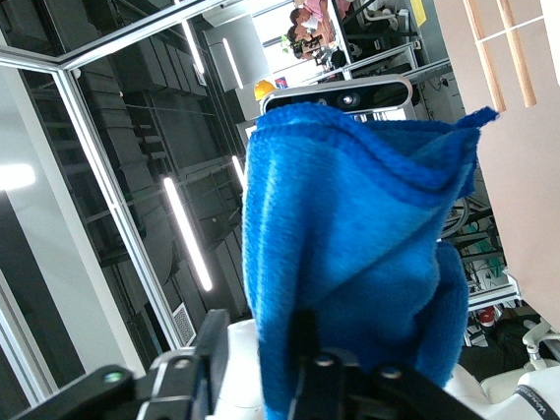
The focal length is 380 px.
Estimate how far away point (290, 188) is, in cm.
12.0
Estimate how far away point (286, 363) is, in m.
0.127
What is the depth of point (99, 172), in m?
1.291
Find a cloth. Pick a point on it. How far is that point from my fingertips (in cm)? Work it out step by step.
Where the fingertips would meet: at (260, 330), depth ≈ 16.4 cm
Cloth: at (362, 249), depth ≈ 12.3 cm
Forward = object depth − fingertip depth = 12.3 − 16.4 = -4.1 cm
Right of the fingertips ≈ 3.6 cm
Down from the fingertips ≈ -4.1 cm
Straight-line distance = √(forward² + right² + down²) = √((-4.1)² + 3.6² + (-4.1)²) = 6.8 cm
